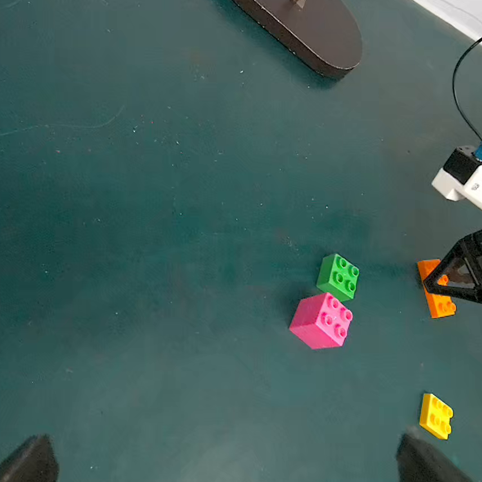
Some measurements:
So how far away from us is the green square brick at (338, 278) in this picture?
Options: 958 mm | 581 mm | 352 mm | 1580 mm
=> 352 mm
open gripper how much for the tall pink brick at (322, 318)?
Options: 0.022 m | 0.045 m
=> 0.045 m
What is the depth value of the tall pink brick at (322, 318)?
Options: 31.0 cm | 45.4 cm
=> 31.0 cm
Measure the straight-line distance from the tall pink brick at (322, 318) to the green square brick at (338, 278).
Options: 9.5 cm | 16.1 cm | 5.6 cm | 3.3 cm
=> 5.6 cm
